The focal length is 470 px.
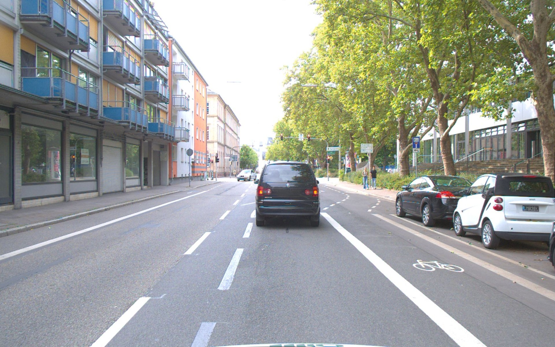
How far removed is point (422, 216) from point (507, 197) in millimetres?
4876

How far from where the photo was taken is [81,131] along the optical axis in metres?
22.2

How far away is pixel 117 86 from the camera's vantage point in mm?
27064

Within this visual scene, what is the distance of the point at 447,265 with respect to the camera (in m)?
7.78

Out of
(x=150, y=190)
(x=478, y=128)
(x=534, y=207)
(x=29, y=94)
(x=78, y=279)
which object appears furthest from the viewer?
(x=478, y=128)

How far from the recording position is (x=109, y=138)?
26.0 meters

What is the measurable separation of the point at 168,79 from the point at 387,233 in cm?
3297

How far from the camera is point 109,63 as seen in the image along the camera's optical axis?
970 inches

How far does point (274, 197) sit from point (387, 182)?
22.7 metres

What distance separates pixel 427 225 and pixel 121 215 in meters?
10.2

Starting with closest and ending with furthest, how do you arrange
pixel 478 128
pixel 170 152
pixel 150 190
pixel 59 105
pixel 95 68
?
1. pixel 59 105
2. pixel 95 68
3. pixel 150 190
4. pixel 170 152
5. pixel 478 128

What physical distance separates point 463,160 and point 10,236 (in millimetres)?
38570

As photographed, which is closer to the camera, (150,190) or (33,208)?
(33,208)

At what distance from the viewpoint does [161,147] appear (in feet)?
133

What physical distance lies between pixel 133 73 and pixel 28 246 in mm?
19018

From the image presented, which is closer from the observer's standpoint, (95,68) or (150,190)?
(95,68)

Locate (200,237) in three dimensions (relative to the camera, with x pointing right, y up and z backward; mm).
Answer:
(-1829, -1429, -10492)

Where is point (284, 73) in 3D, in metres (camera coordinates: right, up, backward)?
(0.21, 9.55, -48.32)

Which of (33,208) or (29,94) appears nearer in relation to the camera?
(29,94)

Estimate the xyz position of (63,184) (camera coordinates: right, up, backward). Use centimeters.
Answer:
(-951, -57, -2032)

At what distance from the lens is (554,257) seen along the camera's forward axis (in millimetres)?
7355

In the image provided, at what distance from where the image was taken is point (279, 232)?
1147cm

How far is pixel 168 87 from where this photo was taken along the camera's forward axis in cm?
3644
